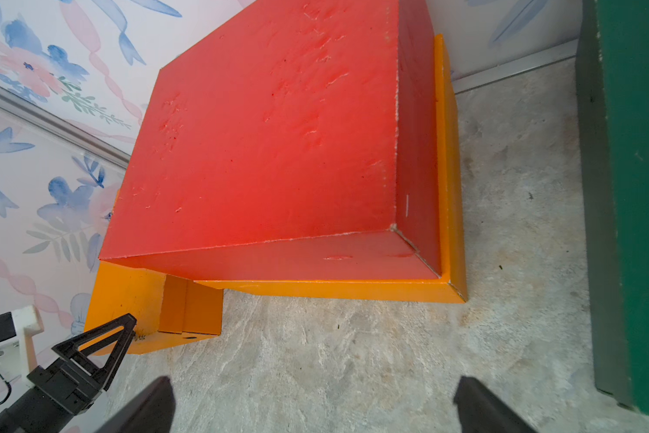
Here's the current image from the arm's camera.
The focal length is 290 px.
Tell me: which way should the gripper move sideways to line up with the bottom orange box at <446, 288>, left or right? right
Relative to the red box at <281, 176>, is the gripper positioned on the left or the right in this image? right
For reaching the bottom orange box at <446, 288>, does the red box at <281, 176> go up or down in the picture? down
